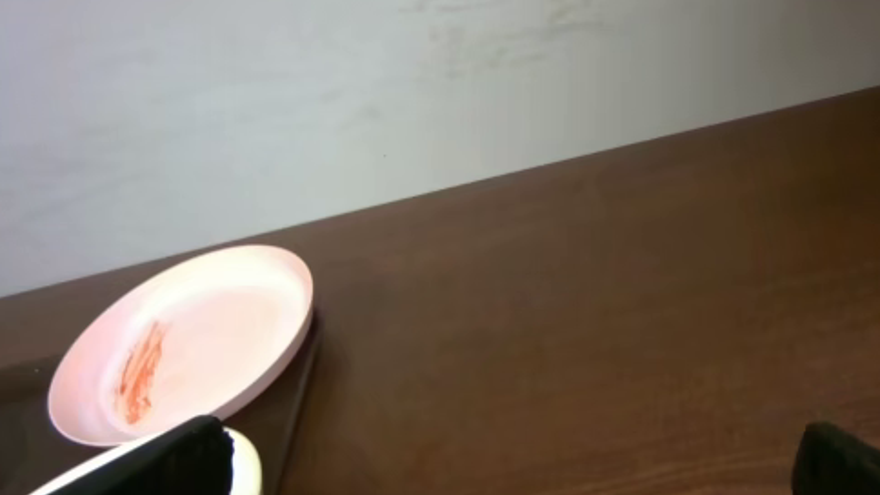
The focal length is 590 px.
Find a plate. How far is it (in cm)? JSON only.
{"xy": [190, 346], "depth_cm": 43.9}
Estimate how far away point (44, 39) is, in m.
0.526
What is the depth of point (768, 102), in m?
0.621
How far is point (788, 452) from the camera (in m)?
0.272
